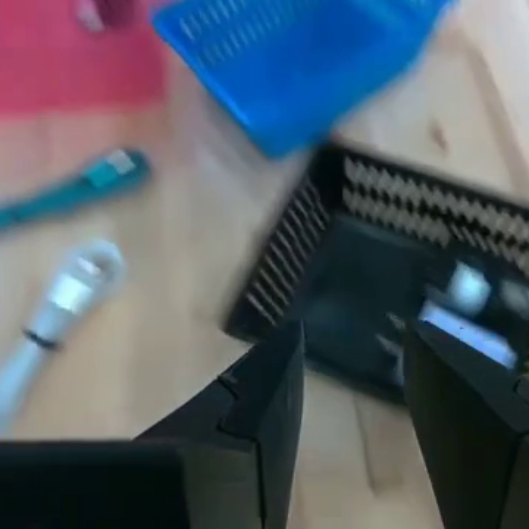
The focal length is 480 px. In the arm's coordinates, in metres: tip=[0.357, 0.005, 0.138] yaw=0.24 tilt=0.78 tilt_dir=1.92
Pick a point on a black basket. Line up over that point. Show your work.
Black basket: at (375, 219)
Where the gripper would land: (370, 413)
Error right in the image ~ 0.008 m
Error up in the image ~ 0.105 m
Image right, in the arm's axes = (cos(yaw), sin(yaw)) = (cos(0.24), sin(0.24)) = (0.971, 0.238)
Image up, in the arm's axes = (-sin(yaw), cos(yaw)) = (-0.238, 0.971)
Move = error right * image right + error up * image up = 0.008 * (0.971, 0.238) + 0.105 * (-0.238, 0.971) = (-0.017, 0.104) m
New position = tip + move = (0.357, 0.005) + (-0.017, 0.104) = (0.340, 0.109) m
Distance to move = sqrt((-0.017)**2 + 0.104**2) = 0.105 m
Lined up before moving (within 0.02 m)? 0.105 >= 0.02, so no
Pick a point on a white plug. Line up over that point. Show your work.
White plug: at (88, 278)
Where the gripper would land: (370, 413)
Error right in the image ~ -0.152 m
Error up in the image ~ 0.071 m
Image right, in the arm's axes = (cos(yaw), sin(yaw)) = (cos(0.24), sin(0.24)) = (0.971, 0.238)
Image up, in the arm's axes = (-sin(yaw), cos(yaw)) = (-0.238, 0.971)
Move = error right * image right + error up * image up = -0.152 * (0.971, 0.238) + 0.071 * (-0.238, 0.971) = (-0.164, 0.033) m
New position = tip + move = (0.357, 0.005) + (-0.164, 0.033) = (0.193, 0.038) m
Distance to move = sqrt((-0.164)**2 + 0.033**2) = 0.167 m
Lined up before moving (within 0.02 m)? 0.167 >= 0.02, so no
